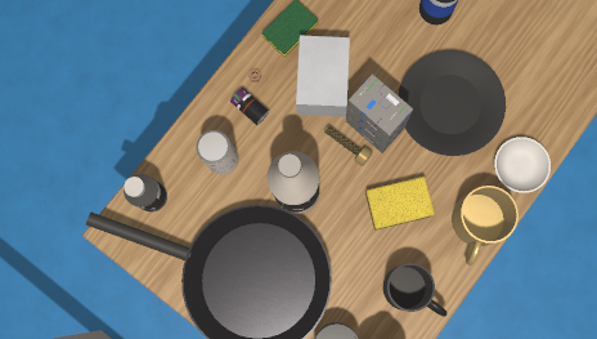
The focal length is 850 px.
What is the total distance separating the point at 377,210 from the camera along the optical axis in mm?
1389

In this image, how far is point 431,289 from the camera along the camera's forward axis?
1319 mm

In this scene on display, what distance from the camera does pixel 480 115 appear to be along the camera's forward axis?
1.439 meters

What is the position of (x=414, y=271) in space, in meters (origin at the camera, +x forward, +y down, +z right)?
(1.407, 0.167, 0.192)

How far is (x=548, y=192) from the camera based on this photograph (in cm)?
217.6

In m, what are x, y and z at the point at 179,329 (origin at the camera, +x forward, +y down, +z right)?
(2.159, 0.397, -0.296)

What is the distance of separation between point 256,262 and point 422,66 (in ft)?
1.423

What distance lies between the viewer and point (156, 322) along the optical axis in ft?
7.096

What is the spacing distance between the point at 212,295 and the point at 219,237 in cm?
9.4

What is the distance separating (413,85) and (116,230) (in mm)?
547

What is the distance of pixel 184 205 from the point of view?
4.719 feet

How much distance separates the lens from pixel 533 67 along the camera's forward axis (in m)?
1.453

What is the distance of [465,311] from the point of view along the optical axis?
2.142m

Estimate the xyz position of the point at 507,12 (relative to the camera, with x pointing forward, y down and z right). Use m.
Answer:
(1.468, -0.276, 0.368)

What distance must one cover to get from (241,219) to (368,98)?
0.306 metres

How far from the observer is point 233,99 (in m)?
1.432
